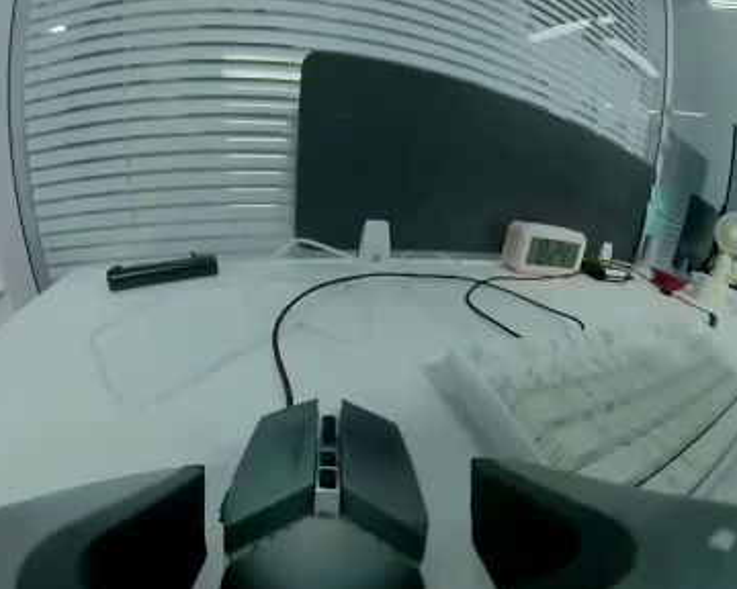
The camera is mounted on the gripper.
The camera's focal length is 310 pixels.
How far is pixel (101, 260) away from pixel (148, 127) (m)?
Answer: It's about 0.181 m.
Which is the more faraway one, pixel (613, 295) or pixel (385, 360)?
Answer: The more distant is pixel (613, 295).
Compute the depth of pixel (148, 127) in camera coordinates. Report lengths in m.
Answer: Maybe 0.293 m.
